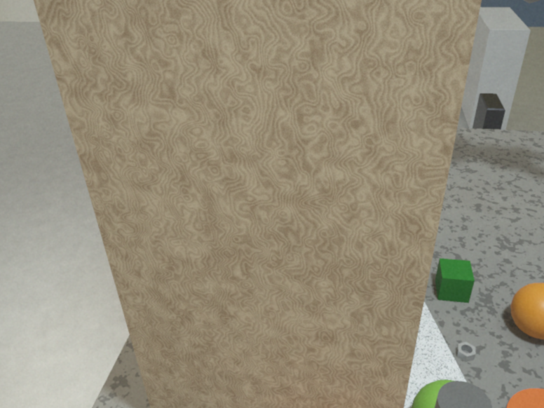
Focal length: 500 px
1. Which sits further from the lens, pixel <113, 313> or the block at <454, 280>?
a: the block at <454, 280>
b: pixel <113, 313>
b: pixel <113, 313>
2. The nut at <467, 348> is less than 300 millimetres from camera, true?
a: Yes
b: No
b: No
3. between pixel <394, 247> and pixel <515, 313> which is further from camera
a: pixel <394, 247>
b: pixel <515, 313>
b: pixel <515, 313>
4. Who's closer to the camera, pixel <333, 367> or pixel <345, 246>?
a: pixel <345, 246>
b: pixel <333, 367>
a: pixel <345, 246>
5. Tell me how far into the scene pixel <41, 15> sits, measured from the camera.
a: 443 millimetres
b: 207 millimetres
c: 302 millimetres
c: 302 millimetres
6. what is distance of pixel <240, 246> to the camera
a: 739 millimetres
b: 353 millimetres
c: 169 millimetres
b: 353 millimetres
